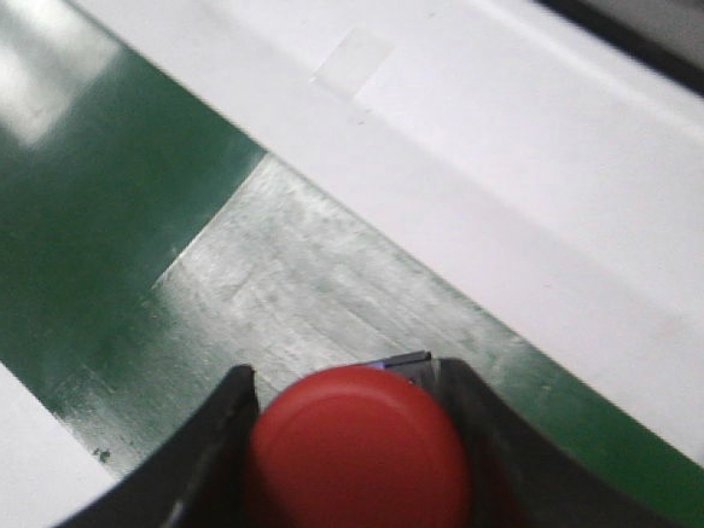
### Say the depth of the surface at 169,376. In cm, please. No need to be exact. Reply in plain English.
The distance between the lens and the surface at 169,376 is 25 cm.

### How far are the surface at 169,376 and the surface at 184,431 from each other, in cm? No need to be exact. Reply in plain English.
The segment joining the surface at 169,376 and the surface at 184,431 has a length of 17 cm.

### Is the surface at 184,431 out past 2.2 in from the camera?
Yes.

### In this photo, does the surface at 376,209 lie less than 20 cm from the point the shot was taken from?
No.

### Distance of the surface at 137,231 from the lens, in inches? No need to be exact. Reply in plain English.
Looking through the camera, the surface at 137,231 is about 10 in away.

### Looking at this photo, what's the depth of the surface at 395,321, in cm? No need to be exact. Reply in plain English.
The distance from the camera to the surface at 395,321 is 24 cm.

